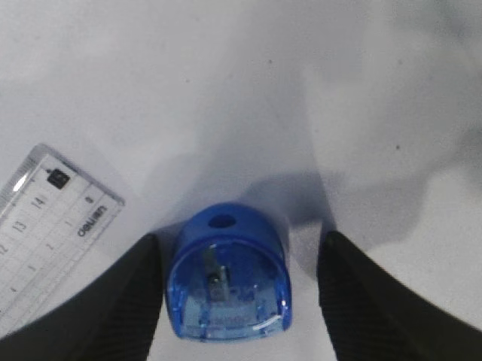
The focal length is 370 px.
(1) Could you tell me how far to the left or right the blue pencil sharpener is from the fingers in cm? Number only. Positive means right.
Solution: -0.3
(2) Could you tell me how far to the left or right the ruler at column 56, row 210 is from the fingers in cm? Number only. Positive means right.
Solution: -5.6
(3) Need the vertical delta between the gripper's pointing axis and the ruler in tool coordinates. (Unit: cm) Number only. Use signs: + is down.
Solution: -1.4
